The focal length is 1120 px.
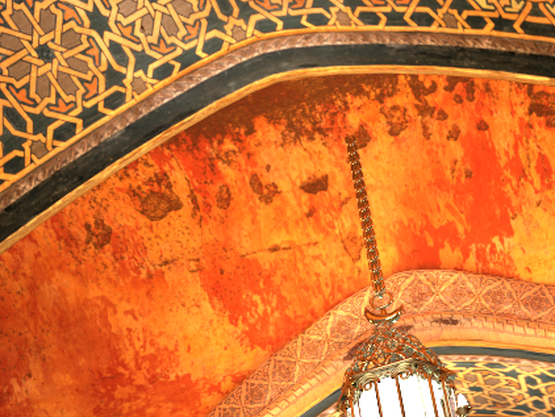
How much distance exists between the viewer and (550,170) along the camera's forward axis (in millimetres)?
5745

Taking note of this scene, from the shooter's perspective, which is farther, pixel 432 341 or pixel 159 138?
pixel 432 341

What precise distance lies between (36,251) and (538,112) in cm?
268

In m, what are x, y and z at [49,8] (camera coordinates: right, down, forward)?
(-0.70, -0.62, 3.76)

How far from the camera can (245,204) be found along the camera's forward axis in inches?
236

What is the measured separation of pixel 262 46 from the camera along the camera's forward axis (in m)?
4.17

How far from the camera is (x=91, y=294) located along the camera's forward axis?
6.20 m

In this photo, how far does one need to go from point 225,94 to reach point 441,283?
199cm

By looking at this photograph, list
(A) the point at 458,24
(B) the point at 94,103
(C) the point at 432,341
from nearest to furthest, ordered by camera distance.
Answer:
(A) the point at 458,24 < (B) the point at 94,103 < (C) the point at 432,341

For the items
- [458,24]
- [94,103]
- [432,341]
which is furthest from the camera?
[432,341]

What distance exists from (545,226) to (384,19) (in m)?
2.23

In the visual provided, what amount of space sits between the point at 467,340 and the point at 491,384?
1.69ft

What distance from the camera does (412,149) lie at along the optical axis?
5802 mm

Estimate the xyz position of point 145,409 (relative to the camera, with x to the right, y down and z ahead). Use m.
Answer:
(-0.64, 1.06, 6.11)

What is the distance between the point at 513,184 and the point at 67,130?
2576mm

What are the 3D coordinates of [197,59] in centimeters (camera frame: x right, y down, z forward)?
(-27, -52, 413)

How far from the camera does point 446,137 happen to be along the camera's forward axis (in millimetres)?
5767

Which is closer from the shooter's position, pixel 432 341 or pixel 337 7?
pixel 337 7

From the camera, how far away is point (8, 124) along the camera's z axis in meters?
3.94

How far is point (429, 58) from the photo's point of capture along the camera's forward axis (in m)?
4.02

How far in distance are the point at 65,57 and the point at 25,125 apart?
0.27 meters

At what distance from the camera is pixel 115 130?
164 inches
